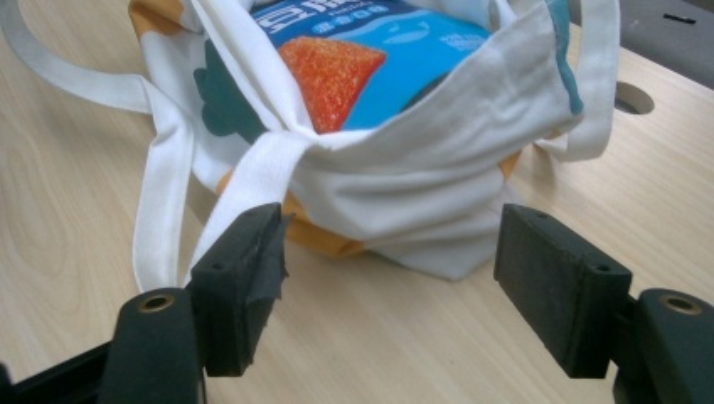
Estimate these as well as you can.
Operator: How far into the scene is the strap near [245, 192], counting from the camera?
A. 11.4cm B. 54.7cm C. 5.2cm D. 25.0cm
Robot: A.
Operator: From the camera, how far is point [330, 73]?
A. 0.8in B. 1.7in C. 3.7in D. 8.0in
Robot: D.
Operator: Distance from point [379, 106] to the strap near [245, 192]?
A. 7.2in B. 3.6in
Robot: B.
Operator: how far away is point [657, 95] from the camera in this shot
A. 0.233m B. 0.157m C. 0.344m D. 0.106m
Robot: C.
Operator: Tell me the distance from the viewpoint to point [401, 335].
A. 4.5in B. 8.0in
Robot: B.
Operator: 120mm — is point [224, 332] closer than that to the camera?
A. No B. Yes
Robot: B.
